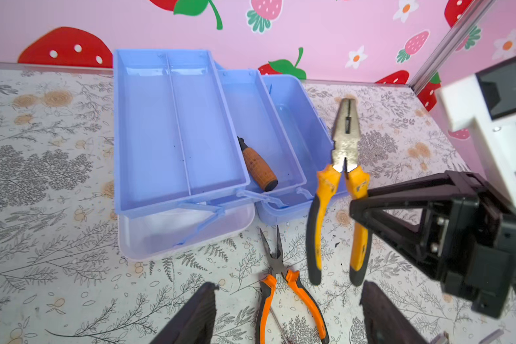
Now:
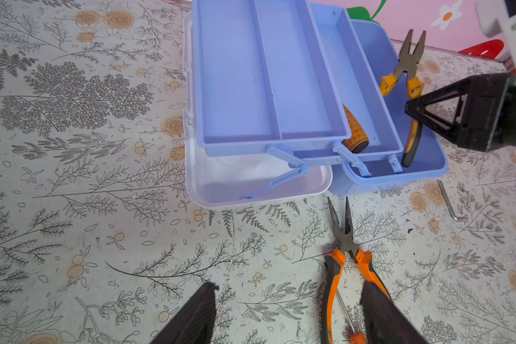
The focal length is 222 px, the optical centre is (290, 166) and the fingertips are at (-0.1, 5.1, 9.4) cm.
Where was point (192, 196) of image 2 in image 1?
[125, 253]
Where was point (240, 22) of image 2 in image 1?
[160, 100]
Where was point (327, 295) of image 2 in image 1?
[260, 317]
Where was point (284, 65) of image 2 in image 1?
[199, 130]
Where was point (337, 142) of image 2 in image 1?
[240, 189]
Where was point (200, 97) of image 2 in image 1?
[119, 171]
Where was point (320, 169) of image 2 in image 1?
[246, 206]
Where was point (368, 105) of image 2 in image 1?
[281, 146]
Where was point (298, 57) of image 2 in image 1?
[211, 122]
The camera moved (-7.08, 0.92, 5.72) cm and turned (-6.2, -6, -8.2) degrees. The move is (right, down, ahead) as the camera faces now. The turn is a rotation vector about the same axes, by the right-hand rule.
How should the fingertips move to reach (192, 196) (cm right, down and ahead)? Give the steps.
In image 1: (125, 253)
Lens distortion: small
Without the rotation = (125, 253) rotated by (6.2, 6, 8.2) degrees = (155, 201)
Shift in x = 155 - 192 = -37 px
Pixels from centre = 155 - 290 = -135 px
Depth = (focal length * move right - pixels from centre * move ahead) / shift = (222 * (-7.08) - (-135) * 5.72) / (-37) = (-1571.76 - (-772.2)) / (-37) = -799.56 / (-37) = 21.6 cm
Right of the camera ≈ -9.6 cm
Down from the camera ≈ 2.7 cm
Offset = (right, down, depth) - fingertips = (-9.6, 2.7, 21.6) - (-0.1, 5.1, 9.4) = (-9.5, -2.4, 12.2) cm
Would the fingertips close on that exact spot? no
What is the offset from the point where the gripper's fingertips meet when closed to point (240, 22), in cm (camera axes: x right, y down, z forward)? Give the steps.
In image 1: (160, 100)
Lens distortion: small
Without the rotation = (160, 100) rotated by (6.2, 6, 8.2) degrees = (197, 61)
Shift in x = 197 - 240 = -43 px
Pixels from centre = 197 - 290 = -93 px
Depth = (focal length * move right - pixels from centre * move ahead) / shift = (222 * (-7.08) - (-93) * 5.72) / (-43) = (-1571.76 - (-531.96)) / (-43) = -1039.8 / (-43) = 24.2 cm
Right of the camera ≈ -5.5 cm
Down from the camera ≈ -14.8 cm
Offset = (right, down, depth) - fingertips = (-5.5, -14.8, 24.2) - (-0.1, 5.1, 9.4) = (-5.4, -19.9, 14.8) cm
Would the fingertips close on that exact spot? no
